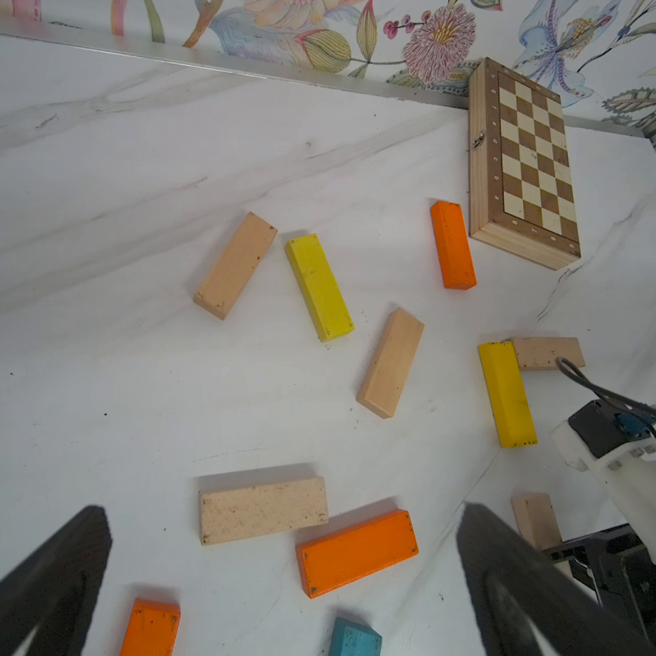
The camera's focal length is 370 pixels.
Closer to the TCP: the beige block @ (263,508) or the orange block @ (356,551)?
beige block
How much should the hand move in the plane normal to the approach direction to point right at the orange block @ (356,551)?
4.9 cm right; 16.5 cm down
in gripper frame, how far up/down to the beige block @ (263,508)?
13.2 cm down
